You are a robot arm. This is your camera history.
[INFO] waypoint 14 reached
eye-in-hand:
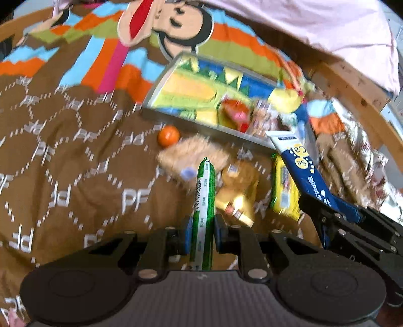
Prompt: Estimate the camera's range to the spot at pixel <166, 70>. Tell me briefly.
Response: 14.0 inches.

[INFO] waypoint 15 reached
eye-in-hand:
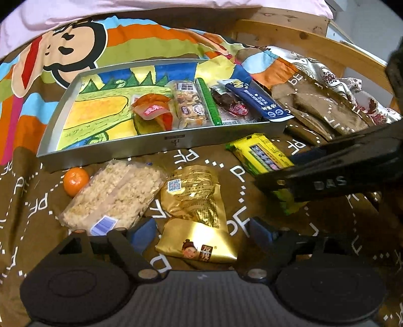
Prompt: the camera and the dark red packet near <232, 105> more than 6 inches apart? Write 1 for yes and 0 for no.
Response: 1

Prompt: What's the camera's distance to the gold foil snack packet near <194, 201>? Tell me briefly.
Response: I'd say 6.6 inches.

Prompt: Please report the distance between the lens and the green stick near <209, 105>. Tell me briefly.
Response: Roughly 10.2 inches from the viewpoint.

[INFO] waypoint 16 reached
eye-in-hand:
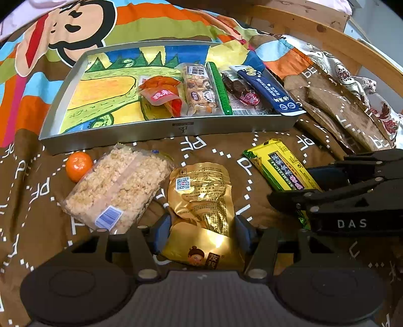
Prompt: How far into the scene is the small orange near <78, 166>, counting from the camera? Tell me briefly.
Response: It's roughly 6.3 inches from the lens.

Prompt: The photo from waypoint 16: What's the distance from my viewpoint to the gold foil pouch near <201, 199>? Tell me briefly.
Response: About 5.9 inches from the camera.

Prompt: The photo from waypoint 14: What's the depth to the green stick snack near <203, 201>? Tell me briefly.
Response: Roughly 5.9 inches.

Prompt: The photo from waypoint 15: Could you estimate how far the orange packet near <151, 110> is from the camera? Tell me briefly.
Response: The camera is 7.4 inches from the orange packet near <151, 110>.

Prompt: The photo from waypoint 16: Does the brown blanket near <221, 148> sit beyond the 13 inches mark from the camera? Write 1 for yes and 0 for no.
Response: 0

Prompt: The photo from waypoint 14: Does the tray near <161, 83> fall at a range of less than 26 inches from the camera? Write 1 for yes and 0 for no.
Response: 1

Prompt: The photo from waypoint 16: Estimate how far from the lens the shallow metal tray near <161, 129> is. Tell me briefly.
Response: The depth is 7.8 inches.

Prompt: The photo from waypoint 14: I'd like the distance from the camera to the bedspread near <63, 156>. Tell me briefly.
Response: Estimated at 7.3 inches.

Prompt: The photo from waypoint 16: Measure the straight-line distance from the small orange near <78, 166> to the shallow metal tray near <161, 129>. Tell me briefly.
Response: Just about 3.8 inches.

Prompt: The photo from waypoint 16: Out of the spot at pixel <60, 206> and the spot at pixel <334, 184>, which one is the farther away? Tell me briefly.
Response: The spot at pixel <334, 184> is deeper.

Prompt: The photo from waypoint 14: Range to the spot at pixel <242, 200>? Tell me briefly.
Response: The camera is 9.8 inches from the spot at pixel <242, 200>.

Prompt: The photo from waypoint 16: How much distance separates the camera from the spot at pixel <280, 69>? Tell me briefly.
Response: It's 13.2 inches away.

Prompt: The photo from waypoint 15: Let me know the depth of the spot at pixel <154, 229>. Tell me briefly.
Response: 5.3 inches from the camera.

